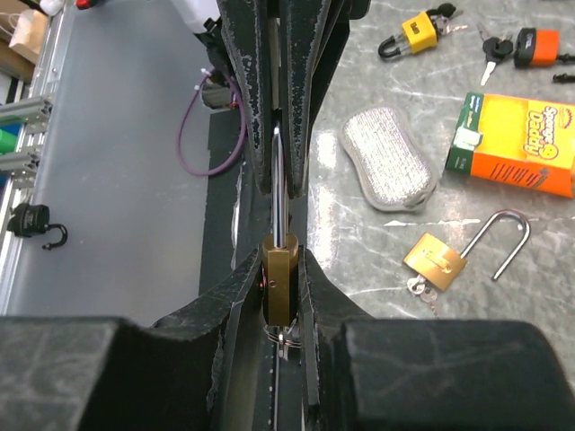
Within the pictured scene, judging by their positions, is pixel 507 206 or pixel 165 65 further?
pixel 165 65

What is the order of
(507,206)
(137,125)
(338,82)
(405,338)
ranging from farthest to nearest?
1. (137,125)
2. (338,82)
3. (507,206)
4. (405,338)

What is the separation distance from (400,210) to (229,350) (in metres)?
0.41

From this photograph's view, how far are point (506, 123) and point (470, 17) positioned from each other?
21.5 centimetres

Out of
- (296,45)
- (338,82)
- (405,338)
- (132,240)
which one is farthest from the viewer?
(132,240)

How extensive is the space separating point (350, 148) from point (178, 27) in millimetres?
437

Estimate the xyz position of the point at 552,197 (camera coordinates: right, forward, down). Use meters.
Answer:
(0.295, 0.400, -0.018)

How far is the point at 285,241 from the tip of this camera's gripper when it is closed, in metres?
0.03

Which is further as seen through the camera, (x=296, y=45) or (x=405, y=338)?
(x=296, y=45)

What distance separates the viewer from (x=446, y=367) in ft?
0.10

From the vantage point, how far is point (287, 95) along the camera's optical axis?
0.10m

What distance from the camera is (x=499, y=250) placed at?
1.319 feet

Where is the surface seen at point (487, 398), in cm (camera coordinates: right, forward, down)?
(1.6, 3.0, 1.6)

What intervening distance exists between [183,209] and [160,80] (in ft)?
0.87

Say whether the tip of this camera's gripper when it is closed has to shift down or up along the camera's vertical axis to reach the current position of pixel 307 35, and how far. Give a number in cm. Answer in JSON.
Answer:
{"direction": "up", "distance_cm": 6.8}

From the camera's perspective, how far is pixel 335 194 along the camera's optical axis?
481 millimetres

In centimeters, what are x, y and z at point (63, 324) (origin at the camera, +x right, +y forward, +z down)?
(-2.3, 3.4, 1.1)

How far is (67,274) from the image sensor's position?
58.4 centimetres

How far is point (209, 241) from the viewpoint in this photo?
0.52 metres

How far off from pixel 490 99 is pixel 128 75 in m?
0.62

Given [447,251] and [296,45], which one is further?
[447,251]

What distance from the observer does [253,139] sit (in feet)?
0.37

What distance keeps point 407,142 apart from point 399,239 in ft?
0.41

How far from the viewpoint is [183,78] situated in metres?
0.62

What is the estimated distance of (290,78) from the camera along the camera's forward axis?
10.3 centimetres

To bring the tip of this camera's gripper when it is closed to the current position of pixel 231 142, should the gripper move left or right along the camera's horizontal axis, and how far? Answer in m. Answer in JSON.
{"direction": "left", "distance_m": 0.092}

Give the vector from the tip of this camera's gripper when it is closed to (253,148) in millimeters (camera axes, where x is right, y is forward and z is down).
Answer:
(-8, -36, -39)
